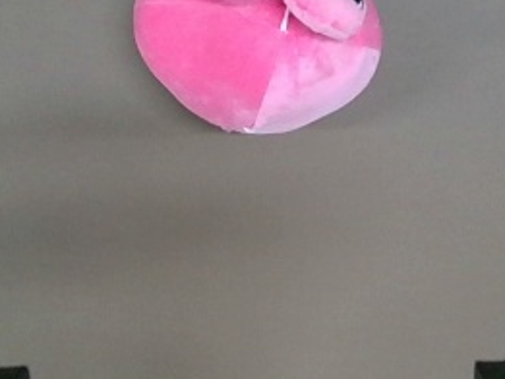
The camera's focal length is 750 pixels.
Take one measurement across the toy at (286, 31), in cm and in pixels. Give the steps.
Physical size ≈ 18.2 cm
Edge pixels: (134, 31), (380, 31)
Apparent size = 380 - 134 = 246 px
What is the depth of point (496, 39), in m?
0.650
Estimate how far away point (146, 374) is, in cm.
69.4
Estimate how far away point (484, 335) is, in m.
0.694
